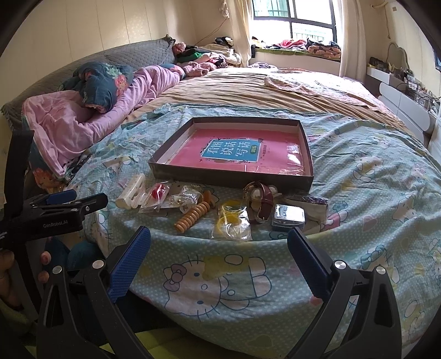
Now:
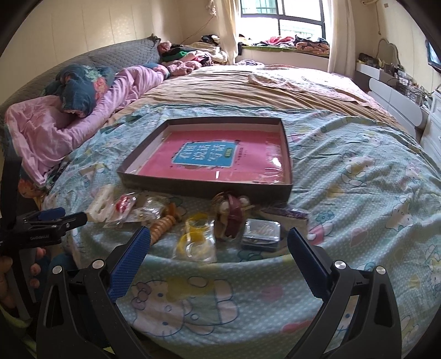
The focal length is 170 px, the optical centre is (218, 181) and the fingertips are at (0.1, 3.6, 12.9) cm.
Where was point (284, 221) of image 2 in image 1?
[307, 207]
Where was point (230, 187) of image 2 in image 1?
[260, 177]
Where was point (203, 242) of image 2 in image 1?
[239, 223]
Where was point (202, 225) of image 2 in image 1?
[237, 209]
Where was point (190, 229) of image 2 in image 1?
[226, 213]
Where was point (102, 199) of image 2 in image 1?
[135, 186]
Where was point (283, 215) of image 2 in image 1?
[307, 201]
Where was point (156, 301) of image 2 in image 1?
[191, 280]
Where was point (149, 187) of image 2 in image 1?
[181, 177]
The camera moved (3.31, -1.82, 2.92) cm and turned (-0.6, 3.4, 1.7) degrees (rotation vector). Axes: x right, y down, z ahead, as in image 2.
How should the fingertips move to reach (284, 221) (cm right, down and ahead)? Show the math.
Same point in image 1: (307, 207)
Lens distortion: noticeable, but triangulation still works here
Corrected for the turn = (307, 207) rotated by (0.6, -3.4, -1.7) degrees = (295, 202)
Shift in y = 202 - 221 = -19 px
Pixels from centre = 202 - 181 = 21 px
Depth = (focal length * move down - pixels from centre * move ahead) / shift = (170 * (-1.82) - 21 * 2.92) / (-19) = (-309.4 - 61.32) / (-19) = -370.72 / (-19) = 19.5 cm
Right of the camera ~ 8.1 cm
Down from the camera ~ 4.9 cm
From the fingertips = (right, down, depth) - fingertips = (8.1, 4.9, 19.5) - (0.1, 3.6, 12.9) = (8.0, 1.3, 6.6) cm
Would closing now pinch that exact spot? no
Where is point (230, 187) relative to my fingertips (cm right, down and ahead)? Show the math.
Same point in image 1: (260, 177)
Lens distortion: too large to triangulate
Estimated depth ~ 22.8 cm
Right of the camera = (x - centre x) * depth / focal length = (230 - 218) * 22.8 / 170 = 1.6 cm
Down from the camera = (y - centre y) * depth / focal length = (187 - 181) * 22.8 / 170 = 0.8 cm
From the fingertips = (right, down, depth) - fingertips = (1.6, 0.8, 22.8) - (0.1, 3.6, 12.9) = (1.5, -2.8, 9.9) cm
Would closing now pinch that exact spot? no
